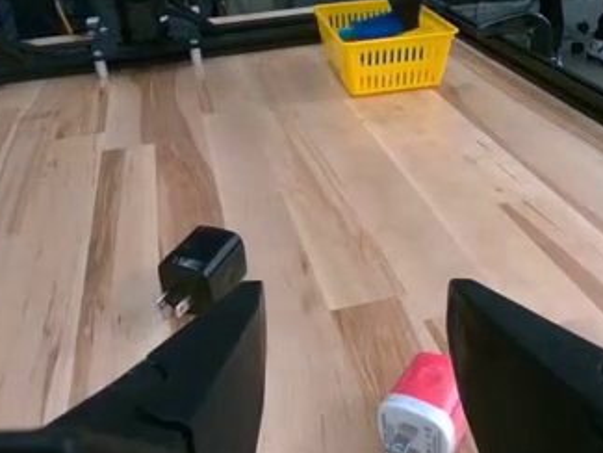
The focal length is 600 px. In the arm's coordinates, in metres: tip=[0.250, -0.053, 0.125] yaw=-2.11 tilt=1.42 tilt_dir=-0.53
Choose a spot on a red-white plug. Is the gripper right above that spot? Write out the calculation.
Red-white plug: at (420, 413)
Where the gripper would land: below the image
Offset right in the image: about 0.022 m
Offset up in the image: about 0.068 m
Image right, in the arm's axes = (cos(yaw), sin(yaw)) = (cos(-2.11), sin(-2.11)) = (-0.513, -0.858)
Image up, in the arm's axes = (-sin(yaw), cos(yaw)) = (0.858, -0.513)
Move = offset right * image right + offset up * image up = 0.022 * (-0.513, -0.858) + 0.068 * (0.858, -0.513) = (0.047, -0.054) m
Goal = tip + move = (0.250, -0.053) + (0.047, -0.054) = (0.297, -0.107) m
Distance to move = sqrt(0.047^2 + (-0.054)^2) = 0.072 m
Lined up (within 0.02 m)? 0.072 >= 0.02, so no
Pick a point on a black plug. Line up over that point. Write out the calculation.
Black plug: at (201, 270)
Where the gripper would land: below the image
Offset right in the image: about -0.075 m
Offset up in the image: about 0.166 m
Image right, in the arm's axes = (cos(yaw), sin(yaw)) = (cos(-2.11), sin(-2.11)) = (-0.513, -0.858)
Image up, in the arm's axes = (-sin(yaw), cos(yaw)) = (0.858, -0.513)
Move = offset right * image right + offset up * image up = -0.075 * (-0.513, -0.858) + 0.166 * (0.858, -0.513) = (0.181, -0.021) m
Goal = tip + move = (0.250, -0.053) + (0.181, -0.021) = (0.431, -0.074) m
Distance to move = sqrt(0.181^2 + (-0.021)^2) = 0.182 m
Lined up already (within 0.02 m)? 0.182 >= 0.02, so no
